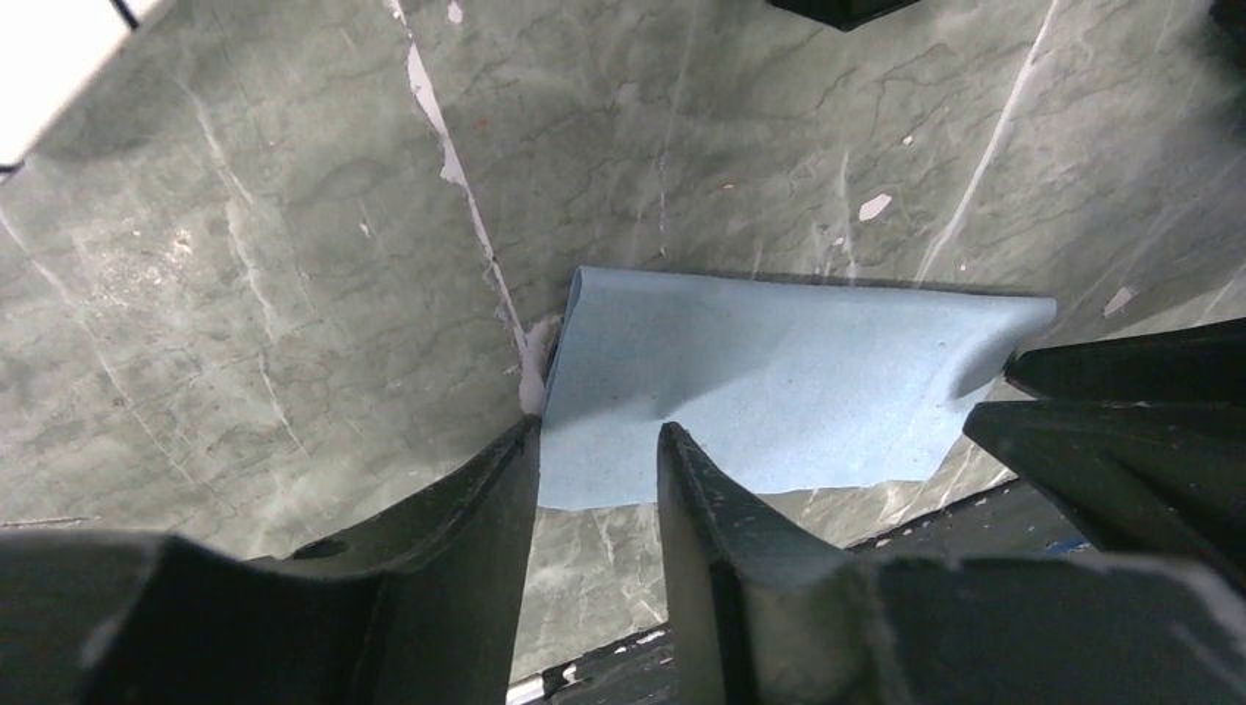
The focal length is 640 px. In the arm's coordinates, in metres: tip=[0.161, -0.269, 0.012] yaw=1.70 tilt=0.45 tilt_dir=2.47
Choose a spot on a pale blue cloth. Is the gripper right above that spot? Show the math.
Pale blue cloth: pixel (819, 381)
Where the gripper would land: (590, 419)
Offset right in the image: about 0.062 m
Offset up in the image: about 0.000 m
Image right, in the arm's axes = (cos(yaw), sin(yaw)) = (cos(1.70), sin(1.70)) = (-0.129, 0.992)
Image up, in the arm's axes = (-sin(yaw), cos(yaw)) = (-0.992, -0.129)
Move = offset right * image right + offset up * image up = 0.062 * (-0.129, 0.992) + 0.000 * (-0.992, -0.129) = (-0.008, 0.062) m
New position = tip + move = (0.161, -0.269) + (-0.008, 0.062) = (0.153, -0.207) m
Length of the move = sqrt((-0.008)^2 + 0.062^2) = 0.063 m
Lined up (within 0.02 m)? 0.063 >= 0.02, so no
